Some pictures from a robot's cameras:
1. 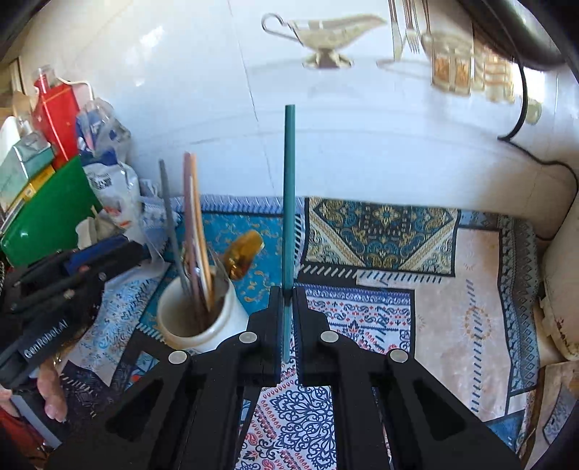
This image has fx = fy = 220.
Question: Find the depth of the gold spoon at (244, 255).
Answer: 18.5 cm

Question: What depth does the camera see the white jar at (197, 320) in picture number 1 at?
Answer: 24.1 cm

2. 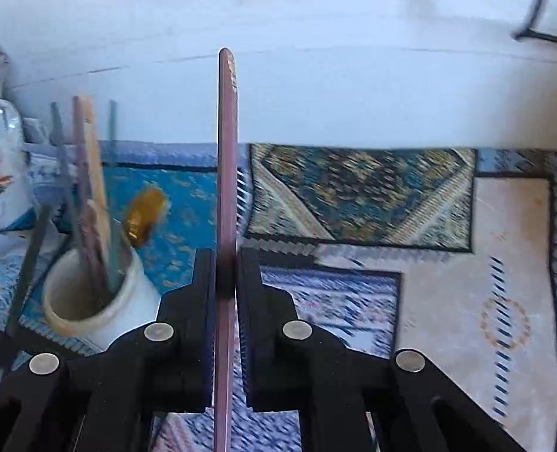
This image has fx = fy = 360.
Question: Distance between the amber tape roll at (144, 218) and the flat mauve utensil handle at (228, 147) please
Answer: 14.3 cm

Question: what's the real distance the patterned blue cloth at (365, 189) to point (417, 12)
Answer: 18.5 cm

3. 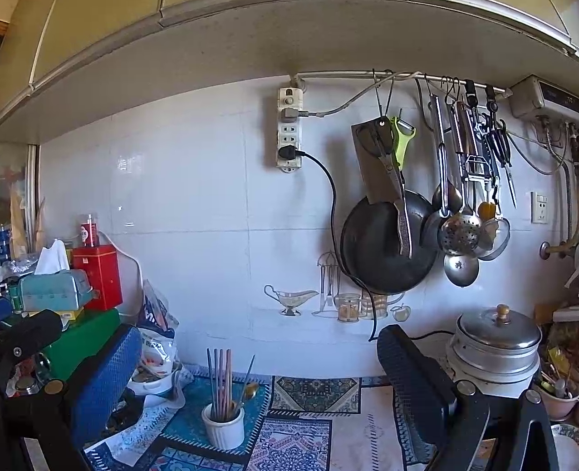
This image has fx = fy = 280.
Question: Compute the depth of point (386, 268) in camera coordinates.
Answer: 57.3 cm

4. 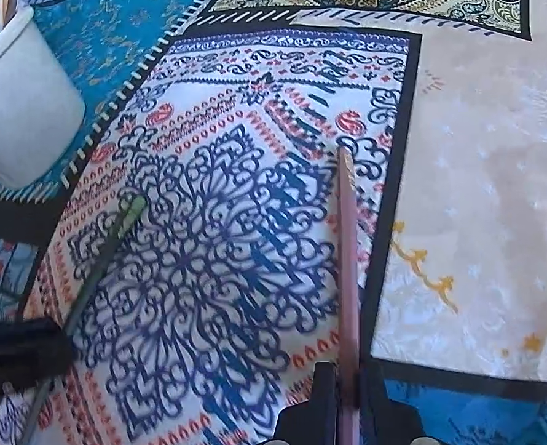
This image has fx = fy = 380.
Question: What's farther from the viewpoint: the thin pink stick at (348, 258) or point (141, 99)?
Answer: Point (141, 99)

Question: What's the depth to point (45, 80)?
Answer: 19.3 cm

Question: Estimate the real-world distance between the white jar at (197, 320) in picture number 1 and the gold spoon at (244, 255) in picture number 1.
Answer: 12.3 cm

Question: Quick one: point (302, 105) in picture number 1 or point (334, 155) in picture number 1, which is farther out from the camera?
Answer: Point (334, 155) in picture number 1

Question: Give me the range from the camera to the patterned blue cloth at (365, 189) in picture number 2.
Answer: 37.2 cm

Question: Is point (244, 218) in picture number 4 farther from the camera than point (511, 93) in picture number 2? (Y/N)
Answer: N

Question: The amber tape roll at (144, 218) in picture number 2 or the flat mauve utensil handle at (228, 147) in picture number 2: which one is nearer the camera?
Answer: The flat mauve utensil handle

